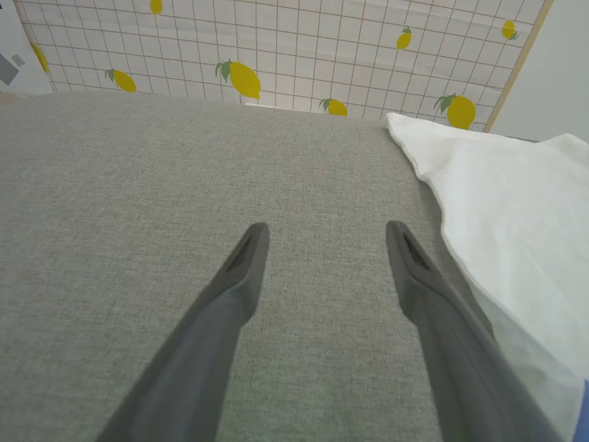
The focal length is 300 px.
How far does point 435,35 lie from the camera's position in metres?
0.662

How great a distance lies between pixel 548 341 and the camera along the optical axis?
137mm

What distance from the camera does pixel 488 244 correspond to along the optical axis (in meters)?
0.180

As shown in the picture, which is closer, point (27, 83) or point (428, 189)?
point (428, 189)

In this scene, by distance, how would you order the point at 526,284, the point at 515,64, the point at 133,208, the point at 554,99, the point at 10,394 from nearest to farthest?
the point at 10,394
the point at 526,284
the point at 133,208
the point at 515,64
the point at 554,99

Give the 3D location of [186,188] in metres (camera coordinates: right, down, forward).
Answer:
(-0.075, -0.023, 0.212)

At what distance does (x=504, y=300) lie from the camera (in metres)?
0.151

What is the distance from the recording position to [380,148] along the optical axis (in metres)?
0.272

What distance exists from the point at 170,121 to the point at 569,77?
1.139 m

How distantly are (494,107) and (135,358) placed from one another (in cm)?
94.4

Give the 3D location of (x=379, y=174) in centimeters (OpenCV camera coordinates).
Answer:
(6.9, -3.8, 23.6)

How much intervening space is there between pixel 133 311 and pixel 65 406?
0.138ft

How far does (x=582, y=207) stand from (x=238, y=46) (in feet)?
2.547

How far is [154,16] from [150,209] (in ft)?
2.510

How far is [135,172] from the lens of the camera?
0.225m

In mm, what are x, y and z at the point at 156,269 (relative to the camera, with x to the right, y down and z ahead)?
(-73, 25, 165)

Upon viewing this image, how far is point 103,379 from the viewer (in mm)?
127

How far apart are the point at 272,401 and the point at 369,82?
2.625 feet

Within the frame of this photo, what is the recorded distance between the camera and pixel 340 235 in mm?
184

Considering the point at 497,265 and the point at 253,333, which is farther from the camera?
the point at 497,265

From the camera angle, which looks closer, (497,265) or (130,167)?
(497,265)

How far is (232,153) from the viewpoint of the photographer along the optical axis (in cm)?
24.8

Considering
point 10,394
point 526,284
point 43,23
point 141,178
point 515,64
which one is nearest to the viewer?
point 10,394
